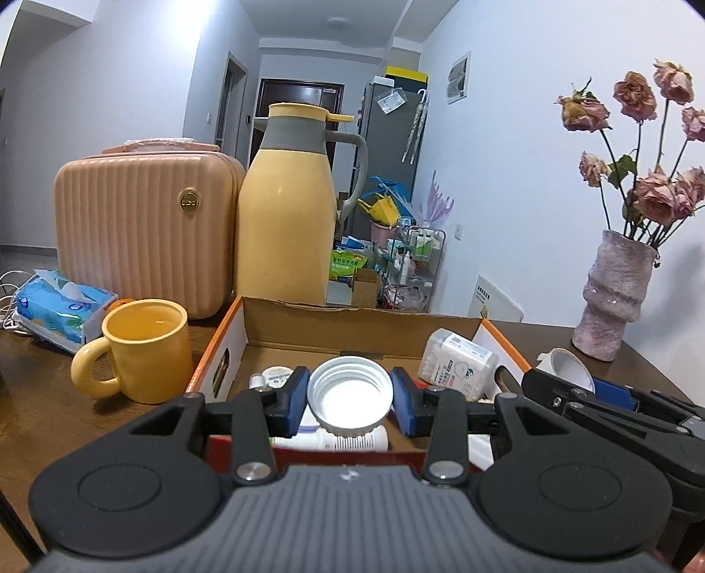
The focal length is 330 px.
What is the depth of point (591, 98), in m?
0.279
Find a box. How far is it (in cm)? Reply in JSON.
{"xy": [365, 281], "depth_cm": 219.3}
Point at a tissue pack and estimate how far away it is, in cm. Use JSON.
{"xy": [74, 307], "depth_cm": 30.0}
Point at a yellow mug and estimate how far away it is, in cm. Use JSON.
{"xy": [138, 343], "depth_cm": 25.1}
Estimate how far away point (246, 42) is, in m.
2.902
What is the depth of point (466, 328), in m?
0.433
